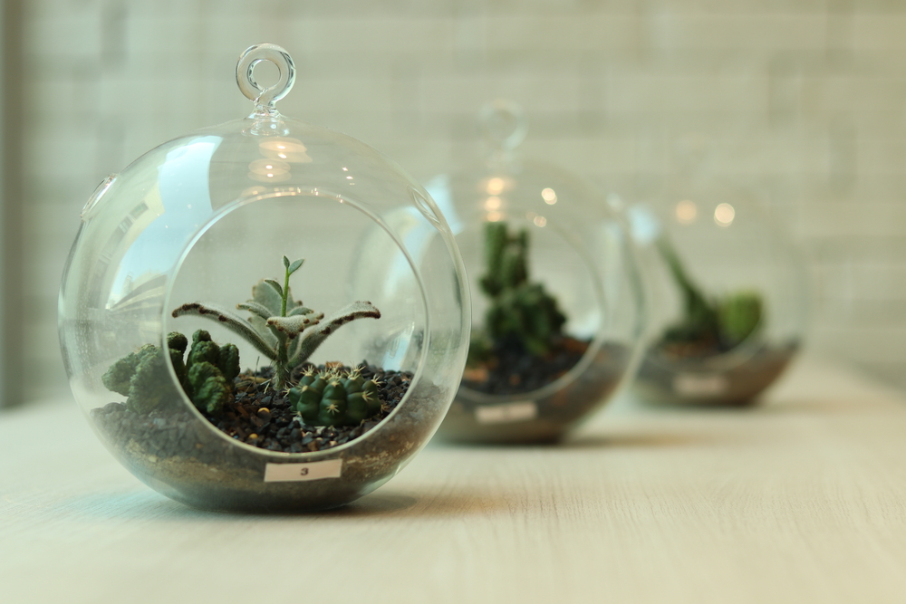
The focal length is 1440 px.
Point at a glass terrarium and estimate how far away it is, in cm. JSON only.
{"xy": [263, 312], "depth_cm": 44.8}
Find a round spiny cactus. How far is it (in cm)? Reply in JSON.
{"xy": [335, 397], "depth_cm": 43.6}
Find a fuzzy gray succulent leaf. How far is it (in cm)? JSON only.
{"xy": [228, 324], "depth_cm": 44.4}
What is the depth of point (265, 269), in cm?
45.0
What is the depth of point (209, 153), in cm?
44.7
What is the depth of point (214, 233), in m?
0.444
